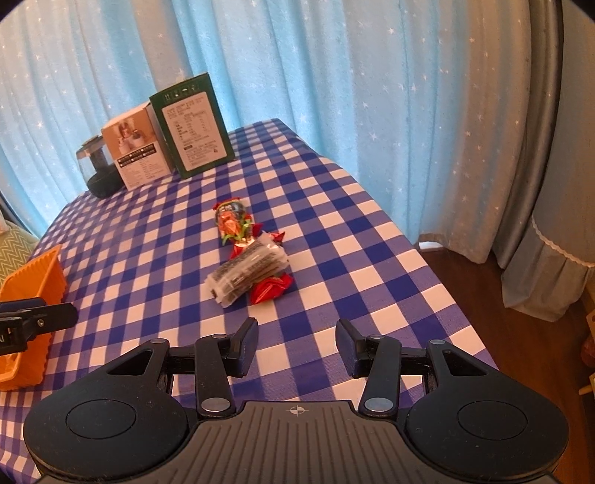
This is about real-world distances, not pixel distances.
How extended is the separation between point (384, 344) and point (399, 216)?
1.056 metres

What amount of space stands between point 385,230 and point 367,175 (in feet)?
2.249

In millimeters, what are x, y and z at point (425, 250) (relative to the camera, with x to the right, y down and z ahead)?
(650, -38, 1307)

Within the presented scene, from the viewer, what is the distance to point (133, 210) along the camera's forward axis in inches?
20.36

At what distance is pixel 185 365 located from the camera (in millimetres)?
85

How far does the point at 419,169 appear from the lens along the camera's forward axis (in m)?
0.937

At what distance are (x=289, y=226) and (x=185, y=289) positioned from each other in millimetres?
163

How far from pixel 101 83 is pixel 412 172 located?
1181 millimetres

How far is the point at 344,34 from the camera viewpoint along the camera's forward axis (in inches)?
24.03

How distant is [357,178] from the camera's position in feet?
3.177

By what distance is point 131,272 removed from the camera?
14.96 inches

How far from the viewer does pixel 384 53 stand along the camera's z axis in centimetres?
63.0

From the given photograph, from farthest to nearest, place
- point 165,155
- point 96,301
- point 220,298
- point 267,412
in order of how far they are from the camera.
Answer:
point 165,155 → point 96,301 → point 220,298 → point 267,412

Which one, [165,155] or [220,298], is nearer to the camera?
[220,298]

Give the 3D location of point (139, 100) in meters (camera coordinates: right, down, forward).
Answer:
(-0.555, -0.555, 0.752)

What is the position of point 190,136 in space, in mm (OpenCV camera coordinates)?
(-221, -254, 512)

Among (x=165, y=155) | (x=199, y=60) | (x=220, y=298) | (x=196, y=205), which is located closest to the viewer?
(x=220, y=298)

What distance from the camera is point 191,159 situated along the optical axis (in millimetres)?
545

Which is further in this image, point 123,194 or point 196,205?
point 123,194

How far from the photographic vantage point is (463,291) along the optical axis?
110.6 centimetres

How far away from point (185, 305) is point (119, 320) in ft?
0.356

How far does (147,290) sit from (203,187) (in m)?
0.248

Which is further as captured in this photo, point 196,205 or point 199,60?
point 199,60
